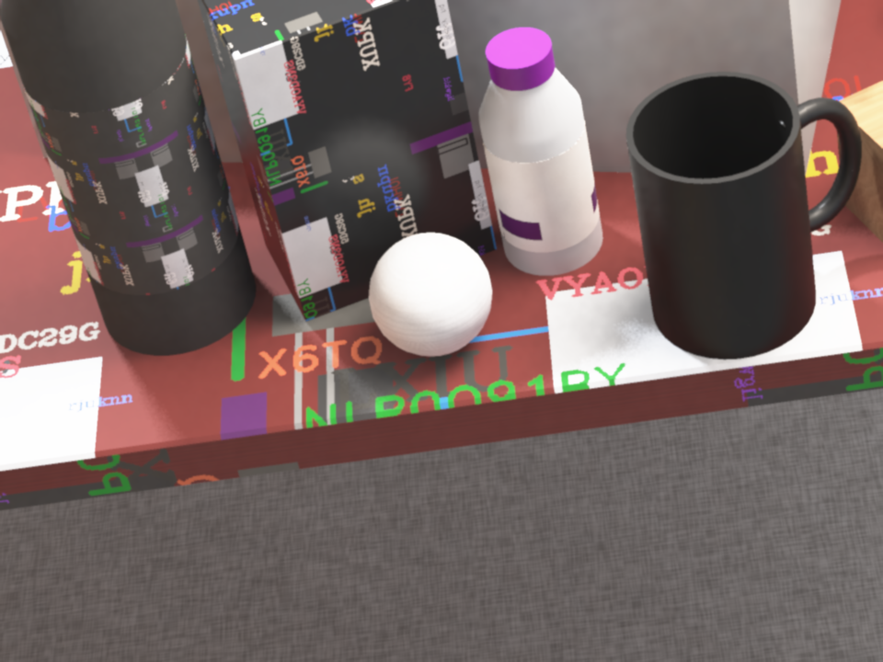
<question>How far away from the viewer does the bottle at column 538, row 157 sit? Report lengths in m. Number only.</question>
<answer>1.24</answer>
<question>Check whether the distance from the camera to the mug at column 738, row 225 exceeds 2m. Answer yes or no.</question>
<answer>No</answer>
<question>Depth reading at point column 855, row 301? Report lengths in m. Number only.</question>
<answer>1.24</answer>
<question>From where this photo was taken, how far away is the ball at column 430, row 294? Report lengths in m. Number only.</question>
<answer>1.22</answer>
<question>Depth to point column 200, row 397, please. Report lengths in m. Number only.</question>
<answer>1.26</answer>
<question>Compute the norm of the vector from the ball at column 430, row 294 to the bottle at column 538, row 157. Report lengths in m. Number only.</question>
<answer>0.08</answer>
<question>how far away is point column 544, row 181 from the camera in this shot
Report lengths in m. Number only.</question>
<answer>1.25</answer>
